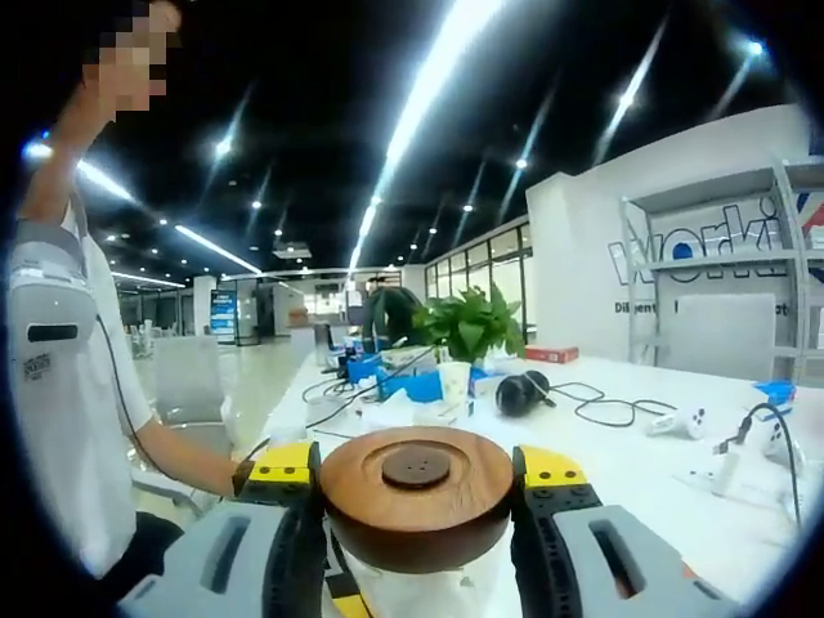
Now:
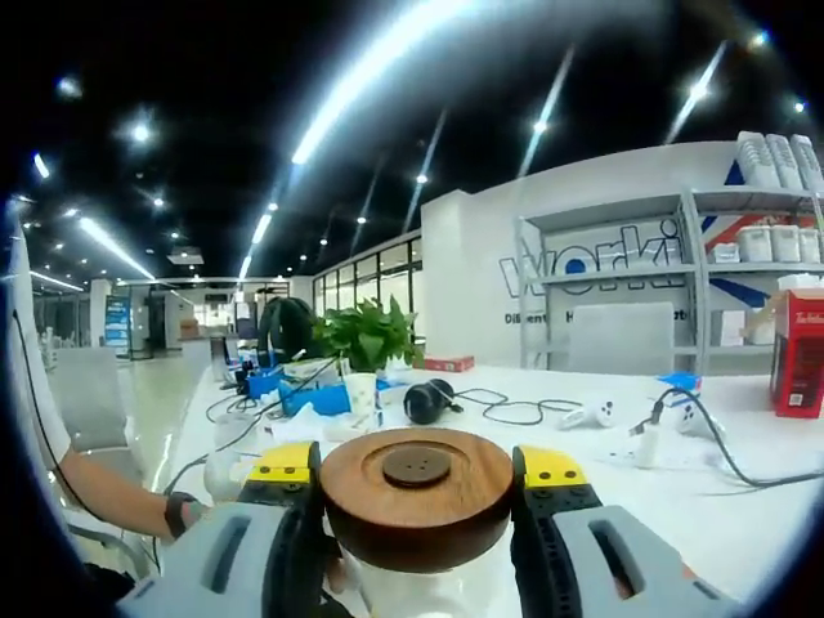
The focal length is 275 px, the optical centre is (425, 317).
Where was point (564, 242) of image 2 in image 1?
[670, 224]
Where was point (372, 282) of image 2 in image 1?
[484, 269]
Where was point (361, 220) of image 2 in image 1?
[467, 208]
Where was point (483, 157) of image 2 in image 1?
[579, 137]
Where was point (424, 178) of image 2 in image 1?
[523, 163]
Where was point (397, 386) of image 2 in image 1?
[493, 376]
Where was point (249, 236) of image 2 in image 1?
[355, 229]
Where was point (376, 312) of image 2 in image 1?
[478, 300]
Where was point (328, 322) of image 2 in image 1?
[431, 310]
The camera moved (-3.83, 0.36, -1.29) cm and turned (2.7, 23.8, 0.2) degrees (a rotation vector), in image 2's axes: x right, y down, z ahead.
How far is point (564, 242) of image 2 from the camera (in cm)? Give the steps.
In image 1: (670, 224)
Lens distortion: too large to triangulate
Depth ≈ 234.5 cm
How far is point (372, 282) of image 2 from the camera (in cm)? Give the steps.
In image 1: (484, 269)
Lens distortion: small
Corrected for the turn = (484, 269) rotated by (-2.7, -23.8, -0.2) degrees = (368, 282)
Disparity in x = 368 - 372 = -4 px, too small to triangulate
Depth ≈ 529.5 cm
